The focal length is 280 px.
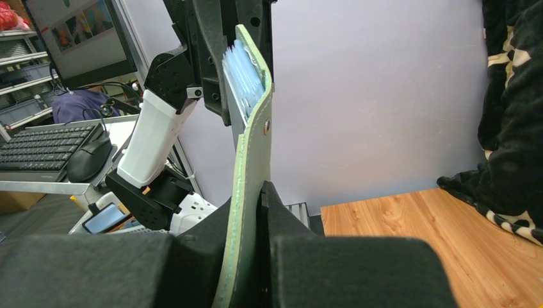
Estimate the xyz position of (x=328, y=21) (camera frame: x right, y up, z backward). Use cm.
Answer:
(12.8, 28.2, -59.2)

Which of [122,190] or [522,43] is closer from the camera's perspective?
[122,190]

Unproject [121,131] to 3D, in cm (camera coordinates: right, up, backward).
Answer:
(-29.4, 4.2, -54.8)

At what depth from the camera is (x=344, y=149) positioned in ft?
2.384

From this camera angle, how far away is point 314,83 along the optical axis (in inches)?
25.74

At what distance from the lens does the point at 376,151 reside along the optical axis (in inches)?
28.56

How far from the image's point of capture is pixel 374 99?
66.4 cm

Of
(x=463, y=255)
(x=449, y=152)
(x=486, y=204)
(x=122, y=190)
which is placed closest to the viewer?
(x=122, y=190)

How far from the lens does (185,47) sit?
1.020 ft

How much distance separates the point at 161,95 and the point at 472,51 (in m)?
0.661

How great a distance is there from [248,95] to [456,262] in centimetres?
61.5

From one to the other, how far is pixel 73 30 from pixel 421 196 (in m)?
0.883

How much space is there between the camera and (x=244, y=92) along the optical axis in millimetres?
117

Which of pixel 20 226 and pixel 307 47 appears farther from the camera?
pixel 20 226

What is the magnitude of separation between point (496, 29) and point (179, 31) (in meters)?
0.638

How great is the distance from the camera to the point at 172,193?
478 millimetres

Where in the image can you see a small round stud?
(267, 126)

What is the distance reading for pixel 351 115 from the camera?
0.685m
